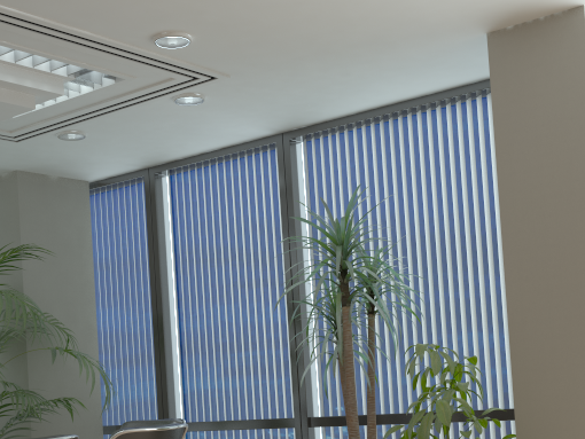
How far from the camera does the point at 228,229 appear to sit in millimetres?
8553

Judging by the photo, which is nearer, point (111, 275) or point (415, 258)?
point (415, 258)

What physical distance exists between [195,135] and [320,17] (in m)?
2.56

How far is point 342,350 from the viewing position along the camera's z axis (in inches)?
257

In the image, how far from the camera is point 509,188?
596 centimetres

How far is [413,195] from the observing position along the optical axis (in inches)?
295

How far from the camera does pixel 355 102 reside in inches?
293

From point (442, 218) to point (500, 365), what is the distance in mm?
1169

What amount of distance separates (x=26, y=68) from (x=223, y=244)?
283 centimetres

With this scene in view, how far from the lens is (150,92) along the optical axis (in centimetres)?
685

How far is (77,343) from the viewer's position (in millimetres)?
9042

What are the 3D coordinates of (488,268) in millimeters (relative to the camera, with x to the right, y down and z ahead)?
(1375, 348, 7098)

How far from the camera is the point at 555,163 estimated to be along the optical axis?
228 inches

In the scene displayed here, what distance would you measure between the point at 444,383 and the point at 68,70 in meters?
3.02

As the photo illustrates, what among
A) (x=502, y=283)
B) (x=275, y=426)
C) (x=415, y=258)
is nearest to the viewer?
(x=502, y=283)

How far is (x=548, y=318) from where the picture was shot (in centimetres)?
572

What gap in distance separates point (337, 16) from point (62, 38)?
1528mm

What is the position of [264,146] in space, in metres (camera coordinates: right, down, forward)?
(-0.22, -0.58, 8.30)

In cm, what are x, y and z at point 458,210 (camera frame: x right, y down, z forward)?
(117, -6, 721)

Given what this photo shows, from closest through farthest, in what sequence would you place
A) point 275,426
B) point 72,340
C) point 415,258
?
point 415,258 → point 275,426 → point 72,340

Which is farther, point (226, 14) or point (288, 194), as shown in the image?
point (288, 194)

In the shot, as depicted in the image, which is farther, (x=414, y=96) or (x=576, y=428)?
(x=414, y=96)

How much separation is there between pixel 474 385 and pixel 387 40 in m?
2.50
